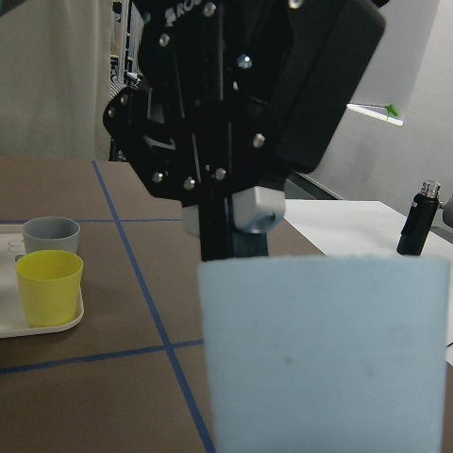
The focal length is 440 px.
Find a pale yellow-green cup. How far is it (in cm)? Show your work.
Pixel: (58, 283)
Edges: (49, 250), (49, 325)
Apparent size = 325 - 250 = 75 px
Actual size ≈ 9.7 cm
Depth = focal length · actual size / apparent size = 440 · 9.7 / 75 = 56.9 cm
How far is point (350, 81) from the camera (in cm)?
16.3
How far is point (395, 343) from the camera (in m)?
0.119
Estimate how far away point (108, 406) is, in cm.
47.3
